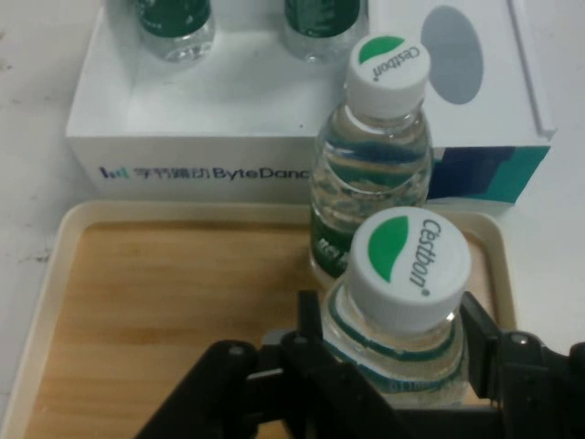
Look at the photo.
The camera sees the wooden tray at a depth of 15 inches.
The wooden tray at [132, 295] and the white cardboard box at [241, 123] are 6 inches apart.
